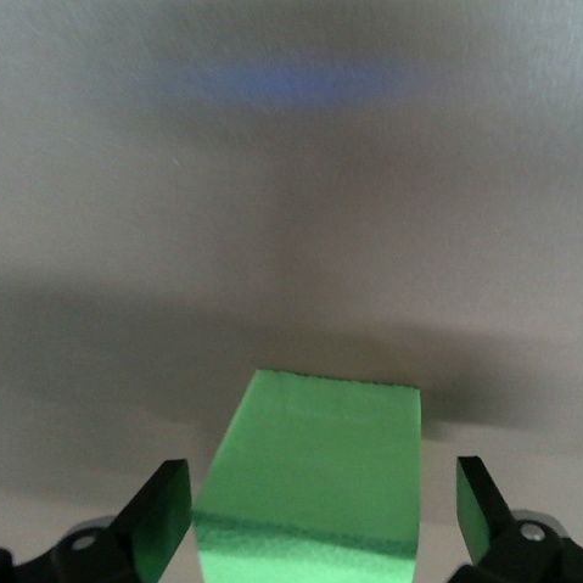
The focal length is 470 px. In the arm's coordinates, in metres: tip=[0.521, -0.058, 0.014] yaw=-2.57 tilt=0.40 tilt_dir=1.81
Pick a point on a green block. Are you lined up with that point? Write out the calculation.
Green block: pixel (310, 493)
Where the gripper would land: (332, 430)
Gap right in the image ≈ 0.002 m
Gap up in the image ≈ 0.020 m (as if seen from straight overhead; perspective puts the point's pixel below the landing spot)
Image right, in the arm's axes = (cos(yaw), sin(yaw)) = (cos(-2.57), sin(-2.57)) = (-0.841, -0.541)
Image up, in the arm's axes = (-sin(yaw), cos(yaw)) = (0.541, -0.841)
Move = gap right · image right + gap up · image up = 0.002 · (-0.841, -0.541) + 0.020 · (0.541, -0.841) = (0.009, -0.018) m
Goal = tip + move = (0.521, -0.058) + (0.009, -0.018) = (0.530, -0.076) m
Distance to move = √(0.009² + (-0.018)²) = 0.02012 m
Lined up (within 0.02 m)? 0.02012 ≥ 0.02, so no
